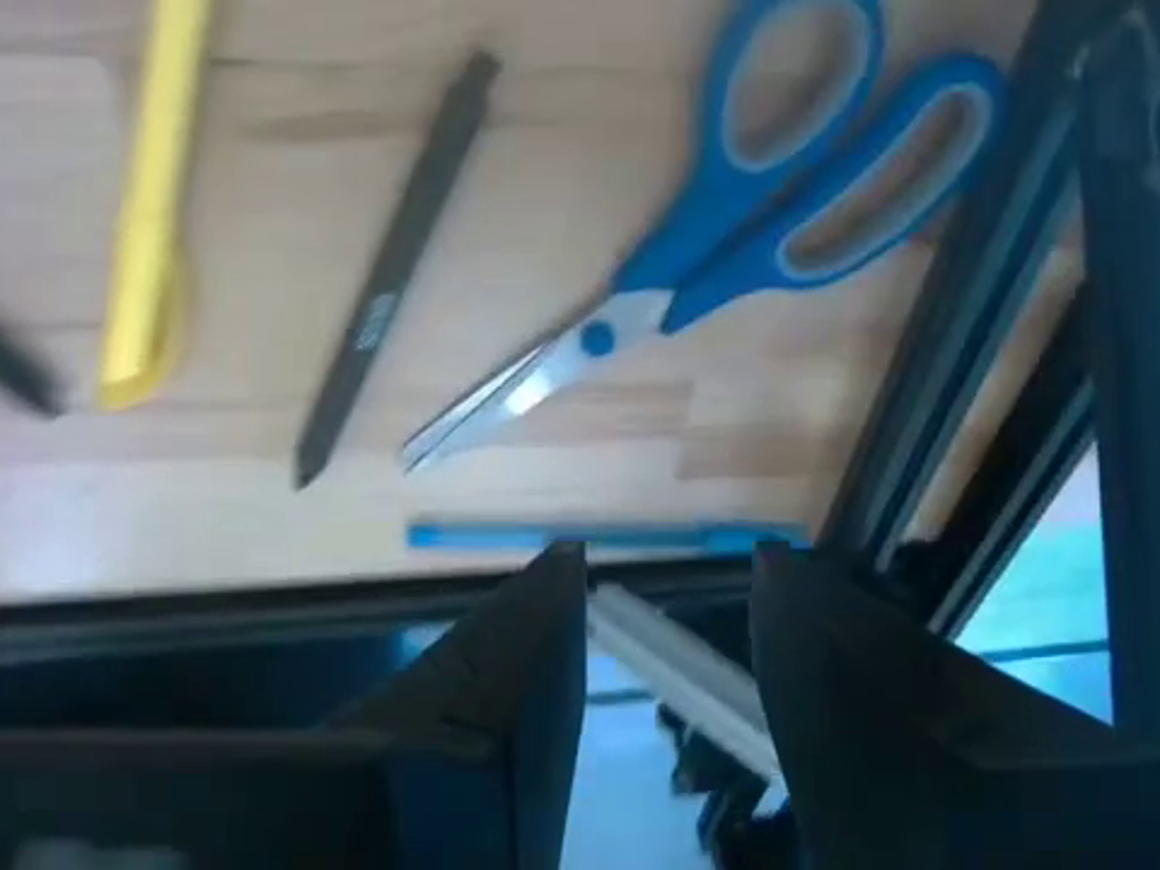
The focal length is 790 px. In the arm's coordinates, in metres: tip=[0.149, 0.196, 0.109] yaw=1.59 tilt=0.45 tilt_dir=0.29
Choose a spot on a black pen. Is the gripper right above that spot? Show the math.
Black pen: at (392, 269)
Going straight down, the gripper lands at: (577, 174)
Offset right in the picture ≈ -0.047 m
Offset up in the picture ≈ -0.022 m
Picture right, in the arm's axes = (cos(yaw), sin(yaw)) = (cos(1.59), sin(1.59)) = (-0.019, 1.000)
Picture up, in the arm's axes = (-sin(yaw), cos(yaw)) = (-1.000, -0.019)
Move = offset right · picture right + offset up · picture up = -0.047 · (-0.019, 1.000) + (-0.022) · (-1.000, -0.019) = (0.023, -0.047) m
Target = tip + move = (0.149, 0.196) + (0.023, -0.047) = (0.172, 0.149) m
Distance to move = √(0.023² + (-0.047)²) = 0.052 m
Lined up (within 0.02 m)? 0.052 ≥ 0.02, so no
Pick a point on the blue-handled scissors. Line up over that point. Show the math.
Blue-handled scissors: at (755, 194)
Going straight down, the gripper lands at: (577, 174)
Offset right in the picture ≈ 0.045 m
Offset up in the picture ≈ -0.008 m
Picture right, in the arm's axes = (cos(yaw), sin(yaw)) = (cos(1.59), sin(1.59)) = (-0.019, 1.000)
Picture up, in the arm's axes = (-sin(yaw), cos(yaw)) = (-1.000, -0.019)
Move = offset right · picture right + offset up · picture up = 0.045 · (-0.019, 1.000) + (-0.008) · (-1.000, -0.019) = (0.007, 0.045) m
Target = tip + move = (0.149, 0.196) + (0.007, 0.045) = (0.156, 0.241) m
Distance to move = √(0.007² + 0.045²) = 0.046 m
Lined up to begin with (within 0.02 m)? 0.046 ≥ 0.02, so no
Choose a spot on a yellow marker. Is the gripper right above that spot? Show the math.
Yellow marker: at (151, 204)
Going straight down, the gripper lands at: (577, 174)
Offset right in the picture ≈ -0.095 m
Offset up in the picture ≈ 0.004 m
Picture right, in the arm's axes = (cos(yaw), sin(yaw)) = (cos(1.59), sin(1.59)) = (-0.019, 1.000)
Picture up, in the arm's axes = (-sin(yaw), cos(yaw)) = (-1.000, -0.019)
Move = offset right · picture right + offset up · picture up = -0.095 · (-0.019, 1.000) + 0.004 · (-1.000, -0.019) = (-0.002, -0.095) m
Target = tip + move = (0.149, 0.196) + (-0.002, -0.095) = (0.147, 0.101) m
Distance to move = √((-0.002)² + (-0.095)²) = 0.095 m
Lined up (within 0.02 m)? 0.095 ≥ 0.02, so no
